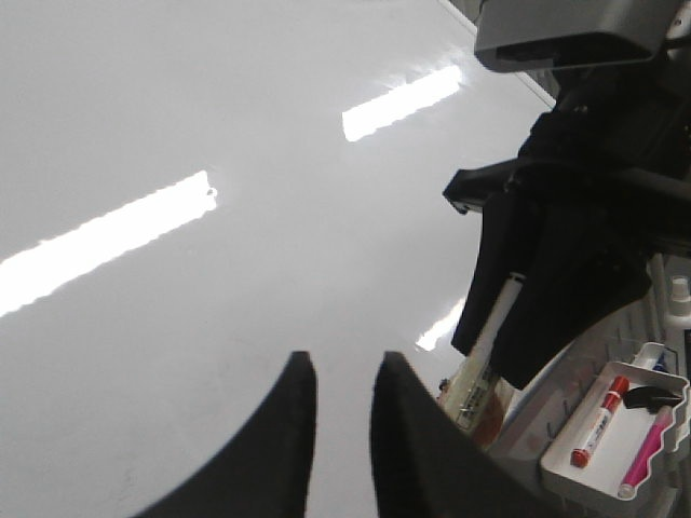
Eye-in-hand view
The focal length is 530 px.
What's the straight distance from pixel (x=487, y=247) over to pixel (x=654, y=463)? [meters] 0.407 m
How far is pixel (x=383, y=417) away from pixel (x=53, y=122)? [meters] 0.377 m
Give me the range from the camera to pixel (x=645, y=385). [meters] 0.611 m
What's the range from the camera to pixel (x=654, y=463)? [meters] 0.502 m
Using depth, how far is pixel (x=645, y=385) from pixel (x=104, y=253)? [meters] 0.584 m
